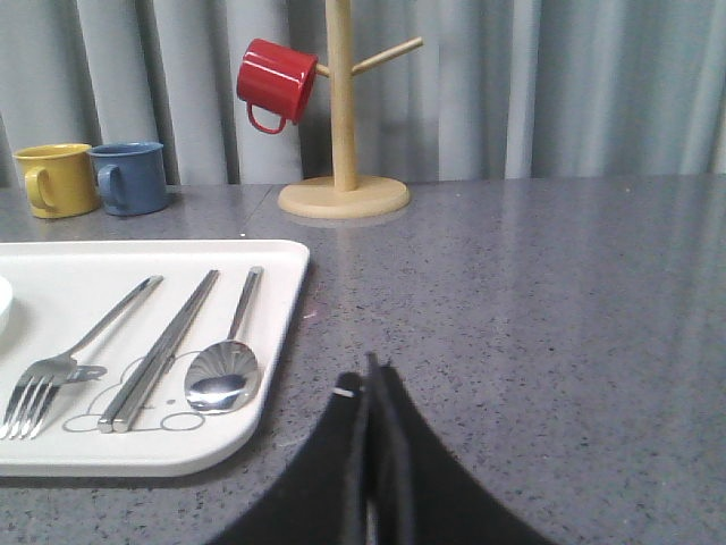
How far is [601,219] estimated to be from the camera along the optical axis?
549 mm

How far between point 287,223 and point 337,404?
1.560 ft

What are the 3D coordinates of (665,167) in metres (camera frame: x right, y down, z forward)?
(0.382, -0.115, 0.703)

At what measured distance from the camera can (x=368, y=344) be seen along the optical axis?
1.100ft

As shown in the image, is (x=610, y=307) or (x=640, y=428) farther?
(x=610, y=307)

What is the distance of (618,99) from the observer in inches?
26.27

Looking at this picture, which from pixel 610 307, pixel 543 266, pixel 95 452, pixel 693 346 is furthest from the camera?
pixel 543 266

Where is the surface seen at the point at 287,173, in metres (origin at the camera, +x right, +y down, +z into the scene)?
(-0.092, -0.111, 0.717)

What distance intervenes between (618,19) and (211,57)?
47.4cm

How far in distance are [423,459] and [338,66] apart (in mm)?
543

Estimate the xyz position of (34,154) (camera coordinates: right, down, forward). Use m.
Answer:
(-0.351, -0.113, 0.608)

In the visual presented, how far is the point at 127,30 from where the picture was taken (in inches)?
25.92

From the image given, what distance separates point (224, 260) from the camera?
467 millimetres

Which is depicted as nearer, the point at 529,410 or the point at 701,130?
the point at 529,410

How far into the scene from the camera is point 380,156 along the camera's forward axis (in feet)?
2.332

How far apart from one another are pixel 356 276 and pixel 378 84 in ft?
1.097

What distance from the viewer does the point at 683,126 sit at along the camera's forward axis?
681 mm

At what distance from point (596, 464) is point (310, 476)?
0.201 meters

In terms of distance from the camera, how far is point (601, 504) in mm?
217

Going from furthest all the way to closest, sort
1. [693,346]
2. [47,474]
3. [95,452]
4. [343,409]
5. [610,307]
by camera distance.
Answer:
[610,307] > [693,346] > [95,452] > [47,474] > [343,409]

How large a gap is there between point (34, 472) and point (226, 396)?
8.5 centimetres

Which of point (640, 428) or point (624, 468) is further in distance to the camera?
point (640, 428)

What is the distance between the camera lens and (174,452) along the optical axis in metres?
0.250
